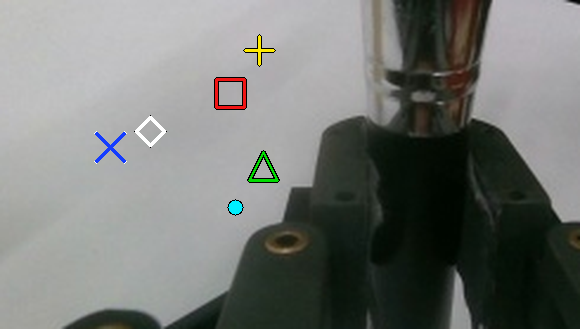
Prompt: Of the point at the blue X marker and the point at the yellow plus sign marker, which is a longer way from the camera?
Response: The point at the yellow plus sign marker is further away.

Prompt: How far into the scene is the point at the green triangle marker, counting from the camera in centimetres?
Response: Looks like 25.5 cm.

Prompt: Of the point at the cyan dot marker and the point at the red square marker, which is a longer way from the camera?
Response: My answer is the point at the red square marker.

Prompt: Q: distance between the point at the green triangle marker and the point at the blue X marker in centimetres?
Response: That's roughly 7.4 cm.

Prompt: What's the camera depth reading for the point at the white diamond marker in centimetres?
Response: Approximately 27.1 cm.

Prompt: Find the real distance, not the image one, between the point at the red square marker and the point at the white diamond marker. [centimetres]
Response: Roughly 5.3 cm.

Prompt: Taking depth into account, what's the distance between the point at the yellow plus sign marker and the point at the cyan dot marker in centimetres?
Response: ~13.9 cm

